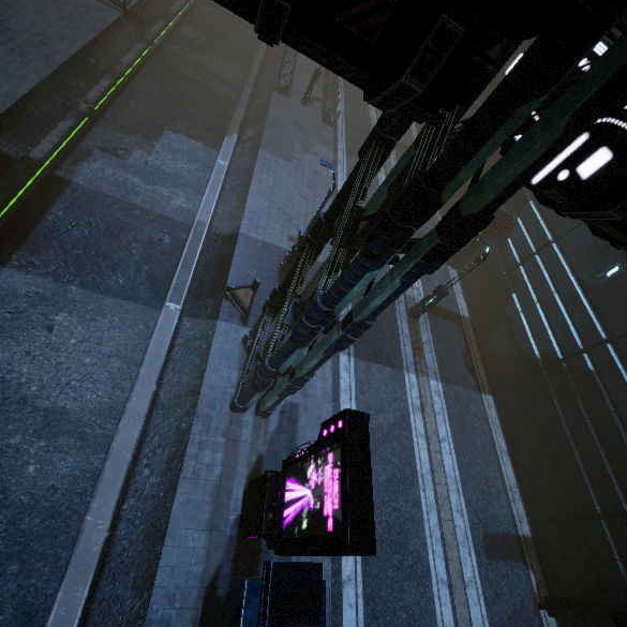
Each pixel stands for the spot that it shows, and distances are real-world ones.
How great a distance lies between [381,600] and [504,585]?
220 inches

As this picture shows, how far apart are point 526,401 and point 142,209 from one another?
20.3 m

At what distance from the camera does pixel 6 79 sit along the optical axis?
1485 cm

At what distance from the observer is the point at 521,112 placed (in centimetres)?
374

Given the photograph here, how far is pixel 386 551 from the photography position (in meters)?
11.5

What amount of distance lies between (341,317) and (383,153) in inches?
394

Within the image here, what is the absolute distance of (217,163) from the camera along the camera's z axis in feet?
61.4

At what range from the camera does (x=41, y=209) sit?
1362cm

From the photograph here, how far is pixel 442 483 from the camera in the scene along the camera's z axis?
13.8 m

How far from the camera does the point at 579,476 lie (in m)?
13.5

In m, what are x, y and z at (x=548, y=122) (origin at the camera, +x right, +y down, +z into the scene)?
(2.73, -2.22, 3.95)

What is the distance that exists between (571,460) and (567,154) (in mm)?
14453

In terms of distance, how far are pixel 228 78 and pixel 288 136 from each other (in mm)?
7796

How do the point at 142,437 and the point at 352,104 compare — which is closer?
the point at 142,437

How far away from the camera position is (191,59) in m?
24.6

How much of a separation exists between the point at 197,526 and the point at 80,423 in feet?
15.6

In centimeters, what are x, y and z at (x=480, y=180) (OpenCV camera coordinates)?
(232, -184, 473)

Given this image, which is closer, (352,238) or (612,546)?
(352,238)

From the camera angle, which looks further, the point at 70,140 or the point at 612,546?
the point at 70,140

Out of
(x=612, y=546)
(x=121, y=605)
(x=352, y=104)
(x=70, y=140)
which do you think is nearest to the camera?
(x=121, y=605)

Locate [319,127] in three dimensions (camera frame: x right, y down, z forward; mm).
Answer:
(500, -13964, 25667)

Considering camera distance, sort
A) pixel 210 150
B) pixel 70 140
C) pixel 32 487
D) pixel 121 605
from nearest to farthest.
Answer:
pixel 121 605 → pixel 32 487 → pixel 70 140 → pixel 210 150

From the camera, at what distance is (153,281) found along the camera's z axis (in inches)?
557
